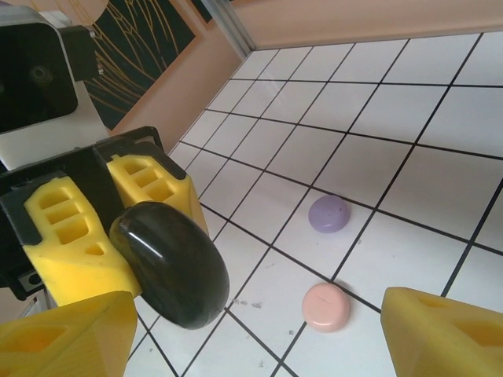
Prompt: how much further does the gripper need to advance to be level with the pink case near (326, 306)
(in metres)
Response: ~0.161 m.

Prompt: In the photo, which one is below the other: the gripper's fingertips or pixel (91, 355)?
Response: Pixel (91, 355).

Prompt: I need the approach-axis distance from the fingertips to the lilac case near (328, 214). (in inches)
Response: ~10.0 in.

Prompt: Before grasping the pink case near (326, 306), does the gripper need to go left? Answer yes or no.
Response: No.

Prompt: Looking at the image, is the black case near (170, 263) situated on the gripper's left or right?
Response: Left.

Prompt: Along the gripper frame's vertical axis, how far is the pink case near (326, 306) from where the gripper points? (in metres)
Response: 0.172 m down.

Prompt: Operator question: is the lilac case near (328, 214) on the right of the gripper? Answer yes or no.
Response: Yes.

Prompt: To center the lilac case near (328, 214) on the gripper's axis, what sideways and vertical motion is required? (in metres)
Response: 0.089 m to the right / 0.119 m down.

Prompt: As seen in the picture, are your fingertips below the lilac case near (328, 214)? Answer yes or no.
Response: Yes.

